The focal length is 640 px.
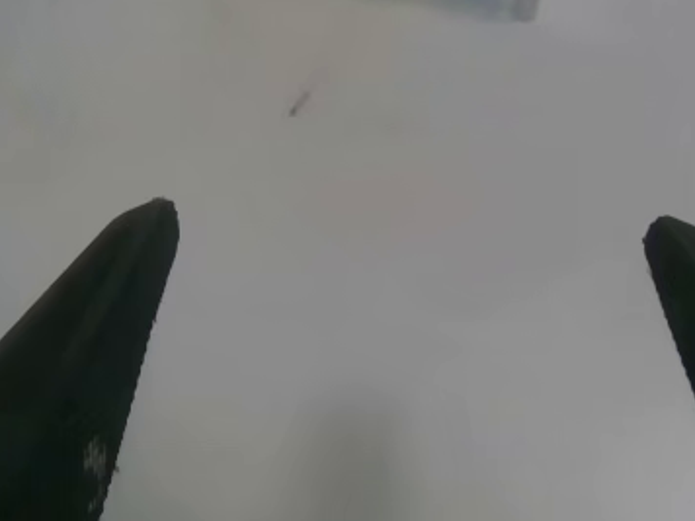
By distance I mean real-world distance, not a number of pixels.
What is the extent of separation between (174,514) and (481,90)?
23.1 centimetres

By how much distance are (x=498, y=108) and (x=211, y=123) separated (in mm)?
140

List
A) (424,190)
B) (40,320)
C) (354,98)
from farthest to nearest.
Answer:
(354,98)
(424,190)
(40,320)

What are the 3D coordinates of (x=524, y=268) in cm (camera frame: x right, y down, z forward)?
(7.5, 0.3, 26.8)

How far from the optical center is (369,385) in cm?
25.5

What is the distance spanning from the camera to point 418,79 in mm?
312

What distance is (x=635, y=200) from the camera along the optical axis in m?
0.276

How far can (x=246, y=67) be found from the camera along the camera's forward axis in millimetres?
325

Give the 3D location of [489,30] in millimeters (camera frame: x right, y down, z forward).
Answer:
(72, -117, 320)

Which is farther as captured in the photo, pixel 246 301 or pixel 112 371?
pixel 246 301

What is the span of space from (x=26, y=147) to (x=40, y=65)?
0.171 ft

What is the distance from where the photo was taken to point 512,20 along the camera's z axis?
32.1 centimetres

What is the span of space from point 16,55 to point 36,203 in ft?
0.319

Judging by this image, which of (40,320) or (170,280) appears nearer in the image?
(40,320)

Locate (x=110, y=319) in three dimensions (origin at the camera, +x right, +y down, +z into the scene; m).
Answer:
(-0.034, 0.008, 0.092)

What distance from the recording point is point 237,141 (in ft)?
1.008

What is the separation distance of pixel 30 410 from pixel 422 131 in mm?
249

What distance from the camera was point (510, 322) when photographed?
0.851 ft

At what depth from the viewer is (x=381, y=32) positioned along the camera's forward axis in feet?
1.069

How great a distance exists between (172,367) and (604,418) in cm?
17.4

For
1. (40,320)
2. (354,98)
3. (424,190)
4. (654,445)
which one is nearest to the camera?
(40,320)

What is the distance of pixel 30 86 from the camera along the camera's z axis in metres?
0.334
